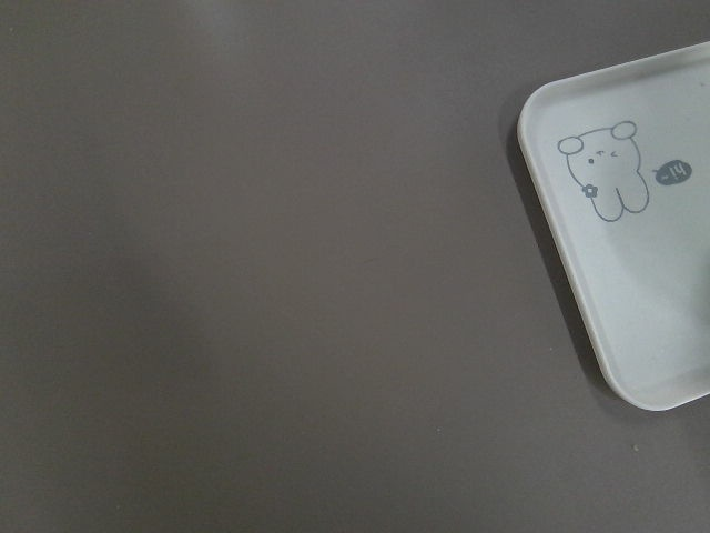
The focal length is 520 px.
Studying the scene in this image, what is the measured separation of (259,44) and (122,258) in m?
0.162

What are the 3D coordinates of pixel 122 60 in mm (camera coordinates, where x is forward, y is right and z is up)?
(326, -147, 132)

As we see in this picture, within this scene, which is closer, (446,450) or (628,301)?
(446,450)

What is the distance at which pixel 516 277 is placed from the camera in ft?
1.093

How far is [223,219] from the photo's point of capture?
0.318 meters

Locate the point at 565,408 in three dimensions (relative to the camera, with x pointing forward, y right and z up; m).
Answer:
(0.325, 0.132, -0.087)

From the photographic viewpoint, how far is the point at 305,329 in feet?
1.032

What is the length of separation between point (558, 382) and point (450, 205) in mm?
131

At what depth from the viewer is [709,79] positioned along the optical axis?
36.7 cm

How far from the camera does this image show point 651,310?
1.112ft

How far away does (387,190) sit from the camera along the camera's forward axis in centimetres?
33.2

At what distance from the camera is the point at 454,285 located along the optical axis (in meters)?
0.328

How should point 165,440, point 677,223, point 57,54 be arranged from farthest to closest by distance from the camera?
point 677,223 > point 57,54 > point 165,440

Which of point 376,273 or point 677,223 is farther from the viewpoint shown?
point 677,223

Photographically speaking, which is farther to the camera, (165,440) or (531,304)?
(531,304)

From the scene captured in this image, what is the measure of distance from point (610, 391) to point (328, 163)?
0.760 ft

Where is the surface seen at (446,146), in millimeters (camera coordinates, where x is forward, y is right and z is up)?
(341, 60, 81)

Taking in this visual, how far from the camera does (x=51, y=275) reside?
11.87 inches

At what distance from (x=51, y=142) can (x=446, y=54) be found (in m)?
0.259

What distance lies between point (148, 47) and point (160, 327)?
17.8cm

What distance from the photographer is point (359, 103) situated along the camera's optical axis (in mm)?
339

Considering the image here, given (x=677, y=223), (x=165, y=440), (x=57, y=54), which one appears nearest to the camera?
(x=165, y=440)

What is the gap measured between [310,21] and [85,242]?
0.659 ft
